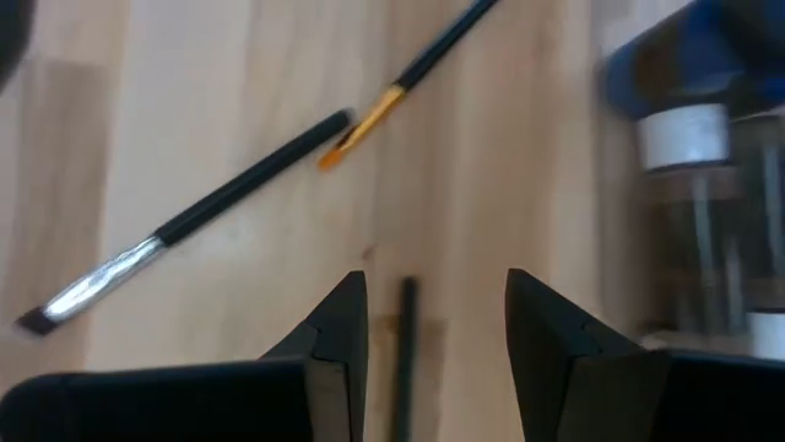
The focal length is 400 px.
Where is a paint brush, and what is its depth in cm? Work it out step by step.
Location: (42, 319)
Opposite edges: (26, 330), (350, 120)
Size in pixels = √((350 - 26)² + (330 - 120)²) = 386 px
Real size ≈ 13.5 cm
Distance from the camera = focal length × real size / size in pixels = 400 × 13.5 / 386 = 14.0 cm
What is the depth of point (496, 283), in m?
0.17
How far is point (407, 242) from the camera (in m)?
0.16
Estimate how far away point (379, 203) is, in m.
0.16
